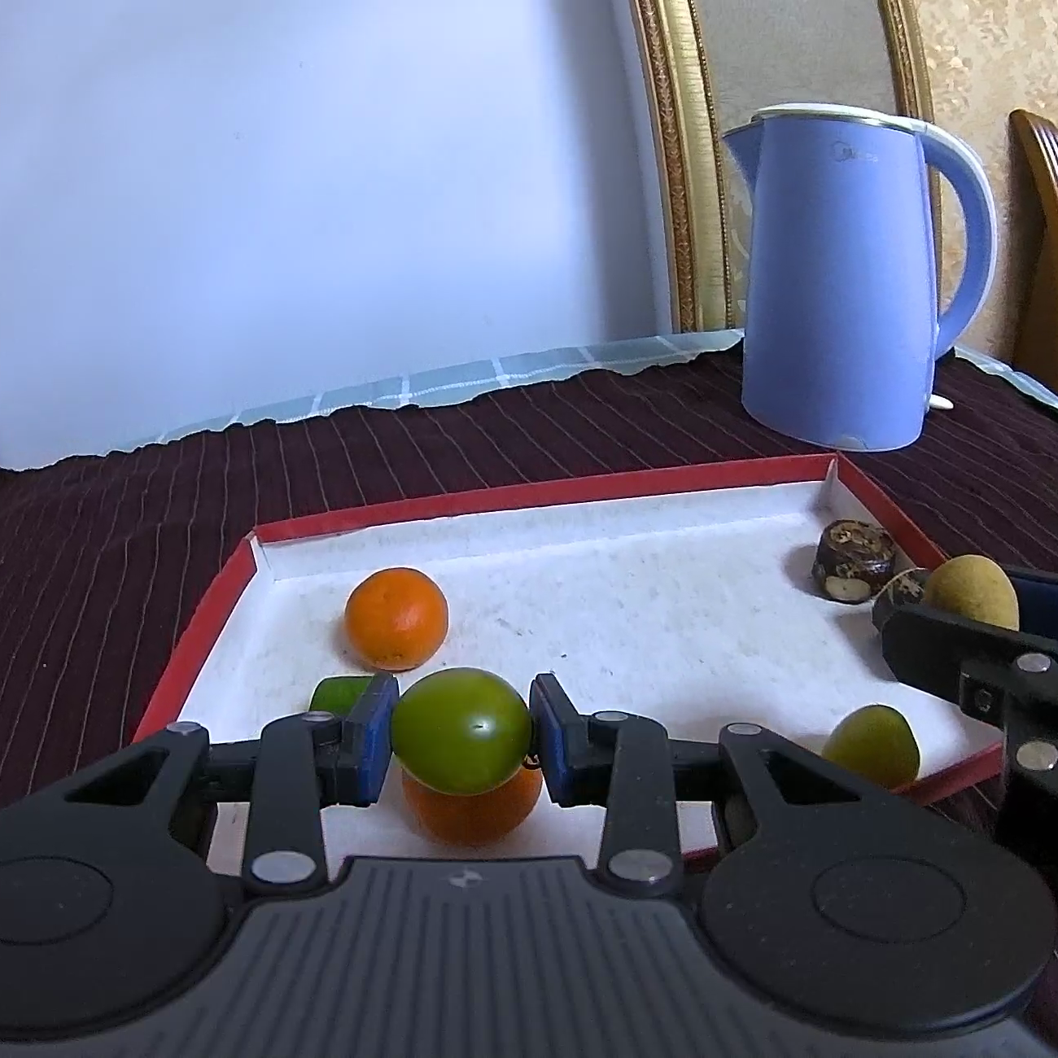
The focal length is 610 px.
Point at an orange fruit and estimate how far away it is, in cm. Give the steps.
Position in the image: (395, 615)
Edges: (343, 619), (448, 619)
Apparent size = 448 - 343 = 105 px
True size ≈ 4.3 cm
Distance from the camera = focal length · true size / apparent size = 610 · 4.3 / 105 = 25.0 cm
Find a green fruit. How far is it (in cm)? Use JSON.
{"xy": [462, 729], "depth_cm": 12.7}
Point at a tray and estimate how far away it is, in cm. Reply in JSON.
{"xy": [666, 596], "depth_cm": 26.5}
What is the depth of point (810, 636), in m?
0.226
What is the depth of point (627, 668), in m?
0.234
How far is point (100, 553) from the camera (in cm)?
39.1
